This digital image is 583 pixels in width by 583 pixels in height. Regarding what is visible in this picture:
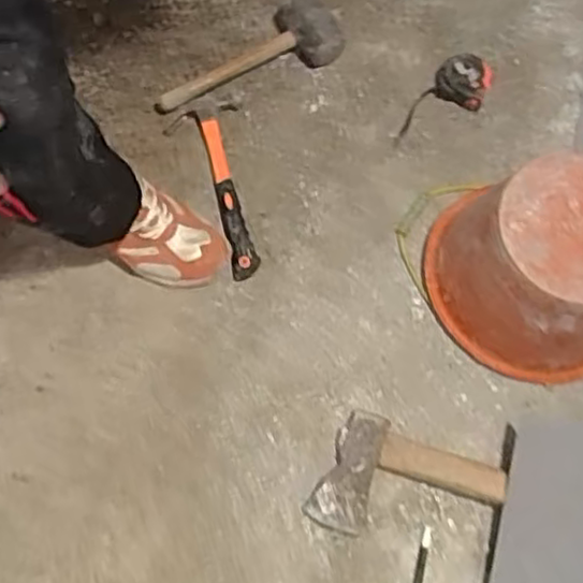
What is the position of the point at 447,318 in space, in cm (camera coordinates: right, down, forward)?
(21.2, 3.4, 100.1)

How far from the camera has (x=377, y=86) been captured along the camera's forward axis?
1.14m

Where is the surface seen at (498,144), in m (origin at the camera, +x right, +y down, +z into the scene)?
(0.322, -0.228, 1.112)

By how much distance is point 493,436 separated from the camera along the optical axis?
0.95m

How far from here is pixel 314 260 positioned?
1048mm

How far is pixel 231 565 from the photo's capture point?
0.92m

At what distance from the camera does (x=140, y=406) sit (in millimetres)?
981

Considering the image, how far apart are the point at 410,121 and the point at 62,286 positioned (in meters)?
0.56

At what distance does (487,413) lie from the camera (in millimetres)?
968

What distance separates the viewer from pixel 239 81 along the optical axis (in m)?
1.14

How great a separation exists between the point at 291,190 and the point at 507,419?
1.418 ft

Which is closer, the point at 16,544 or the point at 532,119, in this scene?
the point at 16,544

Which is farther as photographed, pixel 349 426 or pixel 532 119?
pixel 532 119

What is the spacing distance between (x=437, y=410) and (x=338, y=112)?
469 mm

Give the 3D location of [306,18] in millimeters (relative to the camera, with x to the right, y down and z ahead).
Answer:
(24, -422, 1103)

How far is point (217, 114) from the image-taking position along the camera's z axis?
1109 mm

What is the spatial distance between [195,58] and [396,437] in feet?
2.17

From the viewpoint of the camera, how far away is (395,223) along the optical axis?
41.45 inches

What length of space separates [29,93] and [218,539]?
58.2cm

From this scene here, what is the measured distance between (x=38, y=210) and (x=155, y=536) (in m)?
0.42

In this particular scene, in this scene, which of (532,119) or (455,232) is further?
(532,119)
